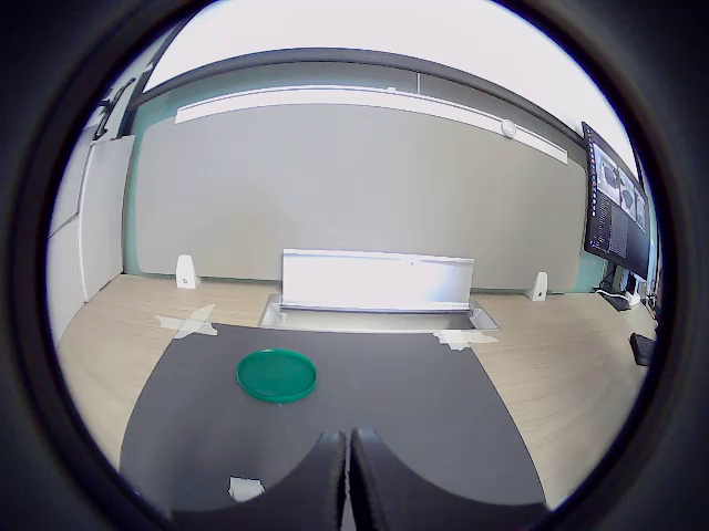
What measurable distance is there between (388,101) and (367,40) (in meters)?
0.17

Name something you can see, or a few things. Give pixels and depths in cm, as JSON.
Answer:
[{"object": "green lid", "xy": [277, 374], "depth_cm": 30.6}, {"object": "small white terminal", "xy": [245, 488], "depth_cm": 14.9}]

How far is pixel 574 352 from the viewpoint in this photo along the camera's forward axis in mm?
357

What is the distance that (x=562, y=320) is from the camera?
1.538 ft

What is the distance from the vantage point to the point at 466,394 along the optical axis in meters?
0.29

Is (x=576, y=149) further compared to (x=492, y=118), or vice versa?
(x=576, y=149)

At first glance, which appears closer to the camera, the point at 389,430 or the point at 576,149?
the point at 389,430

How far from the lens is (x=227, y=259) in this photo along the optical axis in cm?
48.9

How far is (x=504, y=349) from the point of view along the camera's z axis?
0.38m

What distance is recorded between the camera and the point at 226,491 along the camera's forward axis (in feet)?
0.47

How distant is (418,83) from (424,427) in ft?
1.82

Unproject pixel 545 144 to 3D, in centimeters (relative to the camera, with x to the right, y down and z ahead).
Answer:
(36.8, -25.5, 42.9)

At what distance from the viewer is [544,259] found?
0.54 m

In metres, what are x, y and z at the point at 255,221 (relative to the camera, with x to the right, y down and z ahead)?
(-0.161, -0.083, 0.470)

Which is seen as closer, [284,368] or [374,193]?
[284,368]

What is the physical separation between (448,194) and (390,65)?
0.920ft

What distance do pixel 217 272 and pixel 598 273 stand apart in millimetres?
1025

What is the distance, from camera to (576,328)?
43.7 cm
